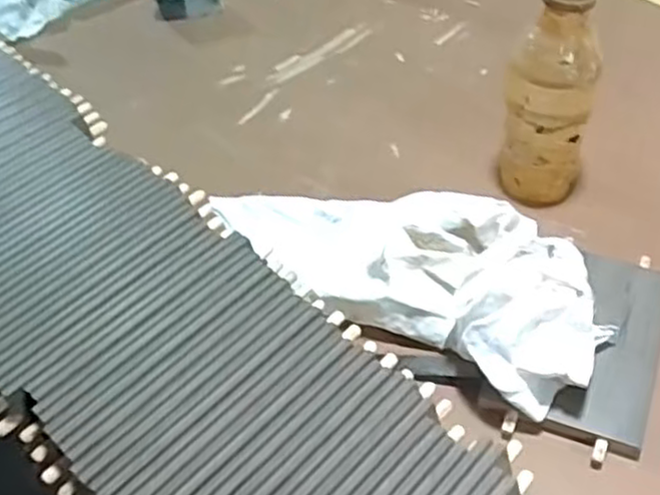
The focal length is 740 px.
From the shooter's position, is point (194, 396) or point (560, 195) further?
point (560, 195)

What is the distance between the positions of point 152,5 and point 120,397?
0.58 m

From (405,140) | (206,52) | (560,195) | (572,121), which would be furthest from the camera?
(206,52)

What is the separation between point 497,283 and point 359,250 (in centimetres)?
14.2

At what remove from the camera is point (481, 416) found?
1.728ft

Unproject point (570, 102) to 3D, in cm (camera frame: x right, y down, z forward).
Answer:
(18.7, -11.2, 54.7)

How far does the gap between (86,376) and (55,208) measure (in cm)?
13.8

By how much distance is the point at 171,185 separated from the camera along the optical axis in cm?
54.7

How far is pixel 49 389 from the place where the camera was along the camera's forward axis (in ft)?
1.49

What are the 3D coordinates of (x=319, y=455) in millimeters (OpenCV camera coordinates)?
(-3, 111, 400)

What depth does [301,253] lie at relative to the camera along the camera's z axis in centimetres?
61.4

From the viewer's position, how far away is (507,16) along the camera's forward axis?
2.659 feet

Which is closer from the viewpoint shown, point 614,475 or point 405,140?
point 614,475

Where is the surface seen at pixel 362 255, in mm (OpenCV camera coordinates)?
(28, 6, 599)

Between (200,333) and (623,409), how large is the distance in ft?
0.95

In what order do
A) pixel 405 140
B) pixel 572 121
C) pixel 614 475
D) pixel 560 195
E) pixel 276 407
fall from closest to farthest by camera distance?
pixel 276 407 < pixel 614 475 < pixel 572 121 < pixel 560 195 < pixel 405 140

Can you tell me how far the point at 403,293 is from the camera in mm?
541

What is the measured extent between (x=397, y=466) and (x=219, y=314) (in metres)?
0.15

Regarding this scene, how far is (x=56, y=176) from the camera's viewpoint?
21.92 inches

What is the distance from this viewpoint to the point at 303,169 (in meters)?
0.69

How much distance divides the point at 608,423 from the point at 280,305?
23.6 centimetres

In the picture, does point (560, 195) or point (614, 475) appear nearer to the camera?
point (614, 475)

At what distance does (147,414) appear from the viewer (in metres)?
0.43
